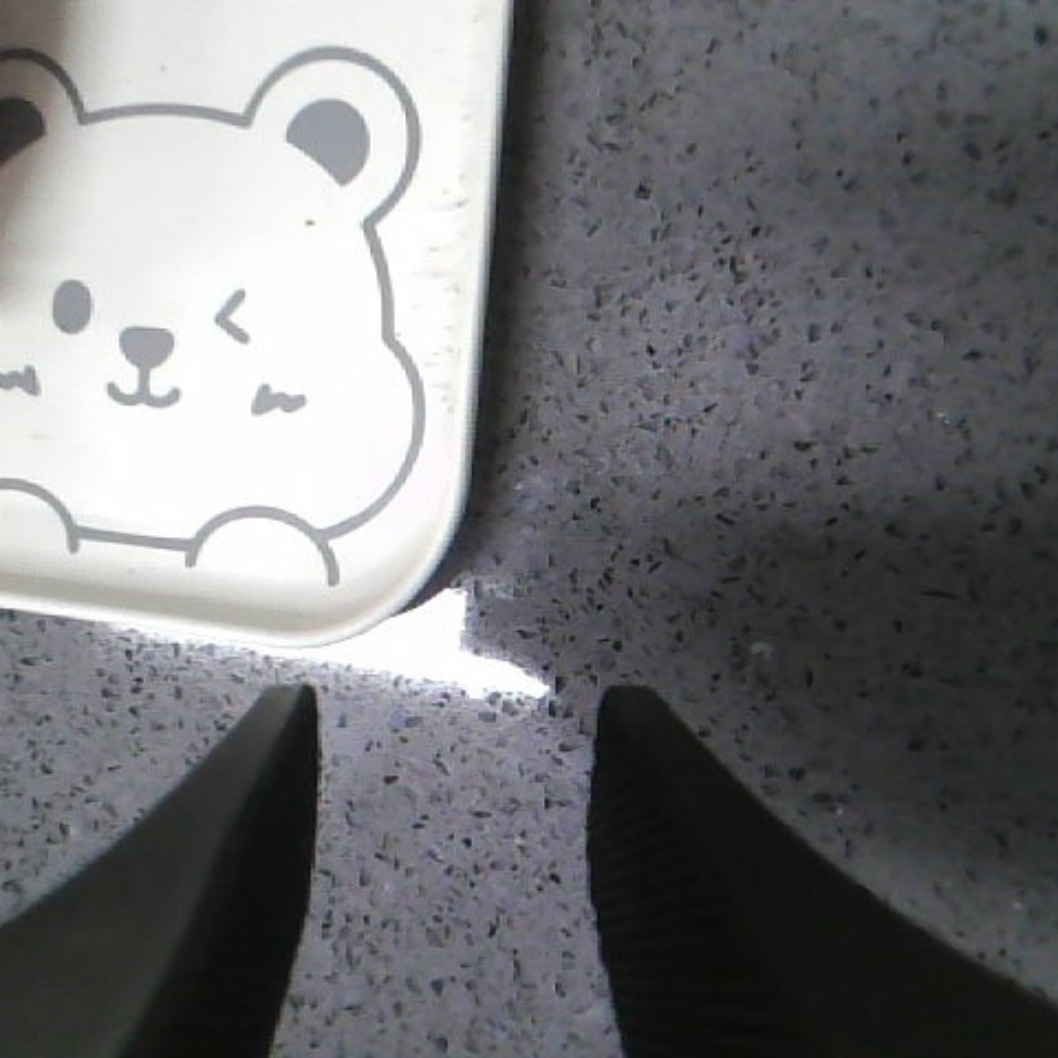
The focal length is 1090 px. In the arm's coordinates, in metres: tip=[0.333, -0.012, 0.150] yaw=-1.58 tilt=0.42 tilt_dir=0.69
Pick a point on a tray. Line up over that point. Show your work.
Tray: at (159, 386)
Spot straight below the gripper: (580, 640)
Error right in the image ≈ -0.085 m
Error up in the image ≈ 0.045 m
Image right, in the arm's axes = (cos(yaw), sin(yaw)) = (cos(-1.58), sin(-1.58)) = (-0.009, -1.000)
Image up, in the arm's axes = (-sin(yaw), cos(yaw)) = (1.000, -0.009)
Move = error right × image right + error up × image up = -0.085 × (-0.009, -1.000) + 0.045 × (1.000, -0.009) = (0.046, 0.085) m
New position = tip + move = (0.333, -0.012) + (0.046, 0.085) = (0.379, 0.073) m
Distance to move = √(0.046² + 0.085²) = 0.097 m
Lined up already (within 0.02 m)? 0.097 ≥ 0.02, so no
